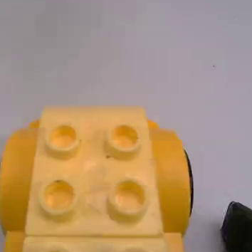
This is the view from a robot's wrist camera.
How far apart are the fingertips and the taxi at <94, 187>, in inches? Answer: It's 1.2 in.
